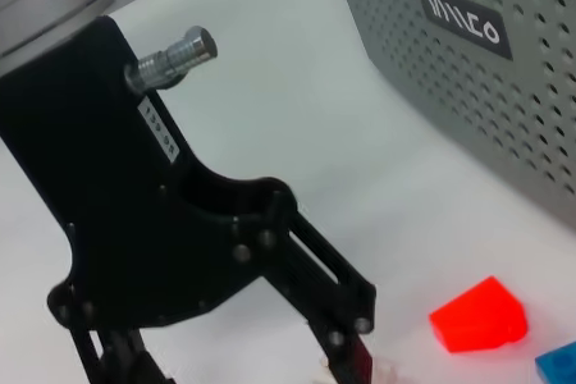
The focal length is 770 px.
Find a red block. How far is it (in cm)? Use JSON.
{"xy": [483, 318], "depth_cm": 29.9}
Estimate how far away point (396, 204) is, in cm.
37.9
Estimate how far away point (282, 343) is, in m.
0.345
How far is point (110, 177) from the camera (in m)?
0.226
